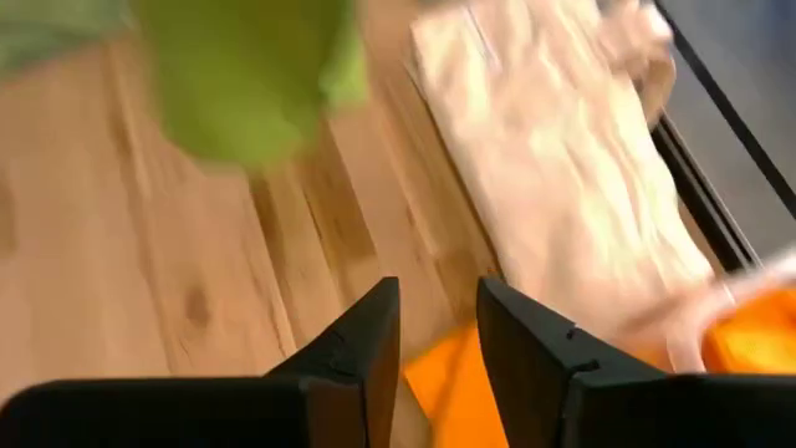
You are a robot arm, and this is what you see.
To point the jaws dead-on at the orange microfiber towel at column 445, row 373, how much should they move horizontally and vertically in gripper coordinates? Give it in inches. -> right: 0.8 inches; down: 6.7 inches
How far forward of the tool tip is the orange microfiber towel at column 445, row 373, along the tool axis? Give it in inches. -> approx. 6.5 inches
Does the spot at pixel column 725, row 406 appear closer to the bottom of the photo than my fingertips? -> yes
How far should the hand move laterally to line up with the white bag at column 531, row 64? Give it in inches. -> right: 4.3 inches
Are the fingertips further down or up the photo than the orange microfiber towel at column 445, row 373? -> up
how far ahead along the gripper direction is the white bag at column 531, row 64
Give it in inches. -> approx. 12.8 inches
